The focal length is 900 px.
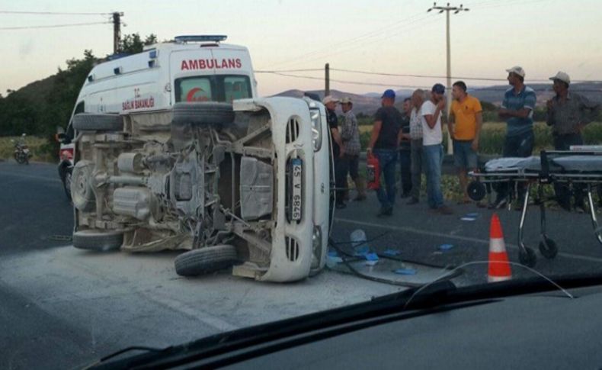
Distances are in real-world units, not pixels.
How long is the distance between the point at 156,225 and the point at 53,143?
34.7 m

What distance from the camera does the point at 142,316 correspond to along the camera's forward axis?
7645mm

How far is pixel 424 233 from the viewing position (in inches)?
458

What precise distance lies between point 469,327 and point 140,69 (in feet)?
46.4

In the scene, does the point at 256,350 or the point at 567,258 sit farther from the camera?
the point at 567,258

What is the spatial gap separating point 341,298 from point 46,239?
246 inches

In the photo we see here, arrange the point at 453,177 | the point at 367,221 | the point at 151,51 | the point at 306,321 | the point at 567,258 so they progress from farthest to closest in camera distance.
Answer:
the point at 453,177, the point at 151,51, the point at 367,221, the point at 567,258, the point at 306,321

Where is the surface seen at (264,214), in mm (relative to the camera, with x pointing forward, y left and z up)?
(8641, 346, -284)

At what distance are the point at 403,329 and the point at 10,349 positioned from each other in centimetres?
515

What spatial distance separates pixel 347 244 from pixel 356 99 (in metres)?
6.33

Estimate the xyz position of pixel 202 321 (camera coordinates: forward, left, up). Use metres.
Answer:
(7.30, 0.80, -1.10)

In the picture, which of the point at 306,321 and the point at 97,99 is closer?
the point at 306,321

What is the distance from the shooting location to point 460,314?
235 cm

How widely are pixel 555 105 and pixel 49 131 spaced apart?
32989 millimetres

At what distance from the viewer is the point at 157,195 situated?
9.96 metres

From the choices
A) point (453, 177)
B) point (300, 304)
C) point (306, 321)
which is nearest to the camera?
point (306, 321)

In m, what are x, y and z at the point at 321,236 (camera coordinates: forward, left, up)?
(8.77, -0.20, -0.49)

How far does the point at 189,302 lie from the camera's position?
26.6 feet

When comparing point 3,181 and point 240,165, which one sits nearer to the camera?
point 240,165

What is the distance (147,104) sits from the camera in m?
15.3

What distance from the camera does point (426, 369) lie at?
1.86 meters

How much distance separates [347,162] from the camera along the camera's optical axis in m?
15.4

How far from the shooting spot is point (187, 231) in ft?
31.8
